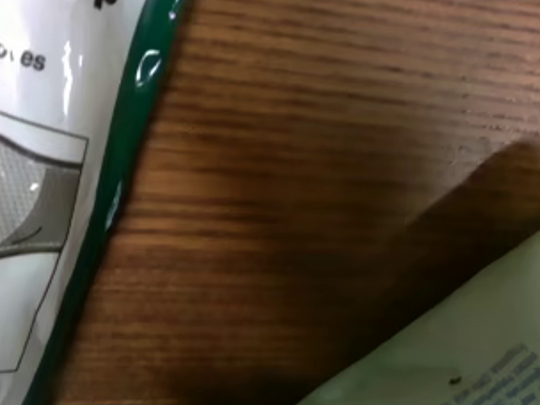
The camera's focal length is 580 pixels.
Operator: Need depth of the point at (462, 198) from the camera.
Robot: 12.8 cm
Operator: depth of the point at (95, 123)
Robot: 8.5 cm
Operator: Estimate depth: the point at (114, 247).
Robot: 10.1 cm
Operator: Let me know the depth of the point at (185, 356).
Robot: 11.1 cm
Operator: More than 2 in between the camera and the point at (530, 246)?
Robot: Yes
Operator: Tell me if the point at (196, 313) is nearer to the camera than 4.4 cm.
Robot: No
